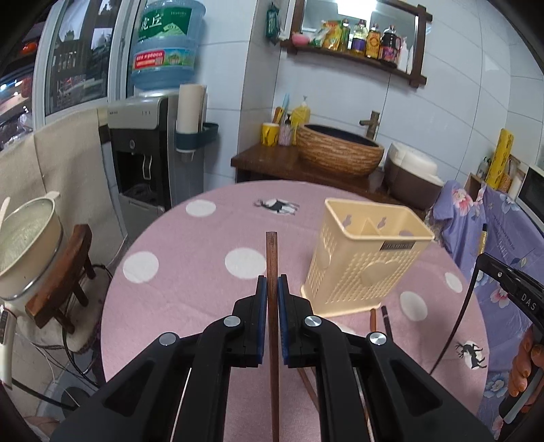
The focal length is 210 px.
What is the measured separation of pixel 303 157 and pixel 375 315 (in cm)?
67.4

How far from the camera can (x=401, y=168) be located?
0.595 m

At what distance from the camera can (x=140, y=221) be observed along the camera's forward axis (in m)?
0.781

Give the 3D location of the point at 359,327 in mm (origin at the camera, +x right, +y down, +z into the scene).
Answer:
(129, 147, 263)

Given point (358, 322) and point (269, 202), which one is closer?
point (358, 322)

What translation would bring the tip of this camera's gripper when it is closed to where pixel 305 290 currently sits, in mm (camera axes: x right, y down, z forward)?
(50, 58, 169)

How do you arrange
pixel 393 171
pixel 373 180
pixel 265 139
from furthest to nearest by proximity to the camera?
pixel 265 139, pixel 373 180, pixel 393 171

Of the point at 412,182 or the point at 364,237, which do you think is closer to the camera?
the point at 364,237

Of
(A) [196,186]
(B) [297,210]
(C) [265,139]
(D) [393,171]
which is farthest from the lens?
(C) [265,139]

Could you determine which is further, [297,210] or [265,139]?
[265,139]

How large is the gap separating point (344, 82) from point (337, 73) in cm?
6.1

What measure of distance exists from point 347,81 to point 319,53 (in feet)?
0.704

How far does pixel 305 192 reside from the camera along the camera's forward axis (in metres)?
0.593

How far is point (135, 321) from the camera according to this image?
0.220 m

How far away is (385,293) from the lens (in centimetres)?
27.2

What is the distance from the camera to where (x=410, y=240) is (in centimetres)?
19.6

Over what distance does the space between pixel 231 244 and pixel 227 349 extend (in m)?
0.319

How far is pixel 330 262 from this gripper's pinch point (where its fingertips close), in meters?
0.106

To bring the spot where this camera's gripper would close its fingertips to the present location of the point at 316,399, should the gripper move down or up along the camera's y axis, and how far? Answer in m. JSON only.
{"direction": "down", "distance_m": 0.162}

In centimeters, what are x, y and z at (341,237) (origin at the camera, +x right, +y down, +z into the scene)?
(6.6, 0.9, 19.2)

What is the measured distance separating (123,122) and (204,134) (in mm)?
324

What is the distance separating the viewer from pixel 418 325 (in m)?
0.263

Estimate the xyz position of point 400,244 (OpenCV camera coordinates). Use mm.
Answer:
(140, 18, 197)

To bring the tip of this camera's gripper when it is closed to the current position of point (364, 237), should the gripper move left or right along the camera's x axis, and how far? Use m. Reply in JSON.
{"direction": "right", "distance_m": 0.086}

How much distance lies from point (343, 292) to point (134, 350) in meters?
0.280

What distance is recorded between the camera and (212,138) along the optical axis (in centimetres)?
70.5

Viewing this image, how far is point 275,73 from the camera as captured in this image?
34.34 inches
